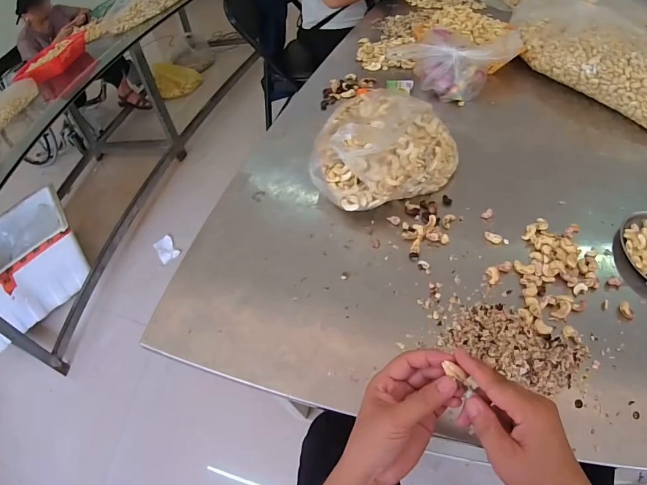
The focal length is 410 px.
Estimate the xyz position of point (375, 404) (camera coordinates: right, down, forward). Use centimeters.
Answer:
(4.3, 13.9, 33.4)

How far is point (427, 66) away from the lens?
2.401 feet

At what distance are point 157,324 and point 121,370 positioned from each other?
84.1cm

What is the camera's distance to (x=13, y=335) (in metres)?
1.17

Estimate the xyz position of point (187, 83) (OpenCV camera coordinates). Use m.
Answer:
(-0.757, -0.872, 2.042)

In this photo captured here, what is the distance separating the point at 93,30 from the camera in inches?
54.93

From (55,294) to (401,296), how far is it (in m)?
1.44

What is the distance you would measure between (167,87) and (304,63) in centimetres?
118.8

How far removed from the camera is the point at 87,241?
5.142 ft

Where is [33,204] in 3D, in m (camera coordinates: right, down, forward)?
(-1.148, -0.190, 1.317)

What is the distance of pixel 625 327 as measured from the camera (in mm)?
402

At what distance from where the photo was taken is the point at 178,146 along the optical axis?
5.630 ft

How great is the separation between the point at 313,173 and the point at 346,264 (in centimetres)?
15.0

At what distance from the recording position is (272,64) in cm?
134.3

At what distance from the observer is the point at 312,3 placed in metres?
1.12

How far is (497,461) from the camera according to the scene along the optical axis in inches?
10.26

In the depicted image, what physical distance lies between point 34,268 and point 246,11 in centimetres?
114.2
